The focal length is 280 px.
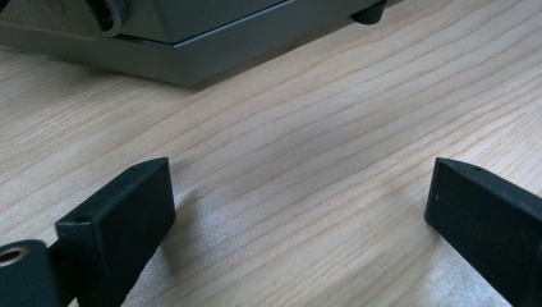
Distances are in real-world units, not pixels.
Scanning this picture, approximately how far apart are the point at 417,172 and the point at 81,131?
83 millimetres

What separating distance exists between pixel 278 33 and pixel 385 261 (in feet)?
0.197

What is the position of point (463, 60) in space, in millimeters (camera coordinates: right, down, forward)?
(57, -27, 81)

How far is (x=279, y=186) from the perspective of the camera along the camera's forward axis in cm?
6.2

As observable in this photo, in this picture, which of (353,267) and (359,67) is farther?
(359,67)

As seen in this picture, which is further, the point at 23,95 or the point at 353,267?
the point at 23,95

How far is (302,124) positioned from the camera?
2.76 inches

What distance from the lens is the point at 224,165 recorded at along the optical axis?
0.064 meters

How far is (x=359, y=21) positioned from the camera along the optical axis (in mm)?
91

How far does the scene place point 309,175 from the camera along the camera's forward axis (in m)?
0.063

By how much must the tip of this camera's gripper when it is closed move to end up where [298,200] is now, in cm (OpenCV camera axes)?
(-0.4, 0.3, -5.4)

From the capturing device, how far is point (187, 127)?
0.070 meters

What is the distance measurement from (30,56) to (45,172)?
0.046m

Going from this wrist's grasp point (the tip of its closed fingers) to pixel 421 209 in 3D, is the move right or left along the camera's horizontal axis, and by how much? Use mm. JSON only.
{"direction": "right", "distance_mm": 22}

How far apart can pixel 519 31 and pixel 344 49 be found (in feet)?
0.187

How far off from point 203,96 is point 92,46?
0.096 feet

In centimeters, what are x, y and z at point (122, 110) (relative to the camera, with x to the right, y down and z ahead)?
(-4.0, -1.1, 7.3)

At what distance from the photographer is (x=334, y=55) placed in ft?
0.272

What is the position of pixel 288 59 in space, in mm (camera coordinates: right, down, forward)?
(5, -28, 82)

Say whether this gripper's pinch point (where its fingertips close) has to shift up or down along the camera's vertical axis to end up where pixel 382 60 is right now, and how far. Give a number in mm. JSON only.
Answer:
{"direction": "up", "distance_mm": 35}

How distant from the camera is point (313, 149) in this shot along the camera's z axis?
0.066 meters

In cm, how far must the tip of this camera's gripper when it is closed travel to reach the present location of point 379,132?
5.0

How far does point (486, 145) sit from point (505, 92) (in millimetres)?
21

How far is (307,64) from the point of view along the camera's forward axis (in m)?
0.081
